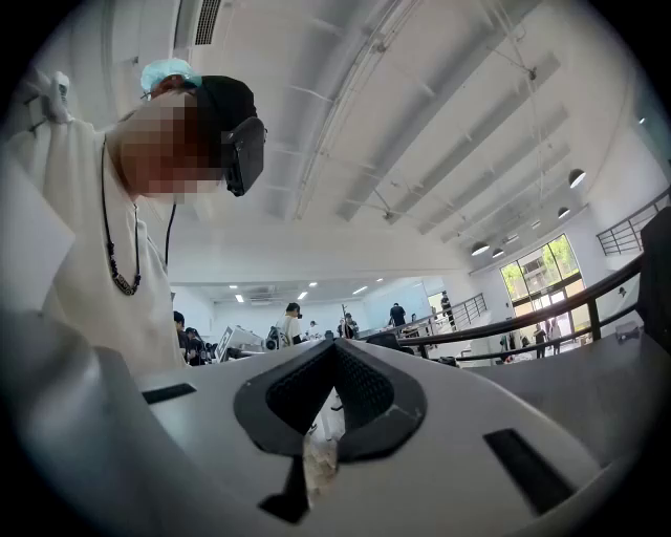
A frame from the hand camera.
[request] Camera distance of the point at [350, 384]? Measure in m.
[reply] About 0.084 meters.
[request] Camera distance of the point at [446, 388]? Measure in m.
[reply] About 0.051 meters.
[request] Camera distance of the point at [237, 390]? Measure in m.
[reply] About 0.052 meters.
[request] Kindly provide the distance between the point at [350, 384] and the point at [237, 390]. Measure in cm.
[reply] roughly 6.4 centimeters
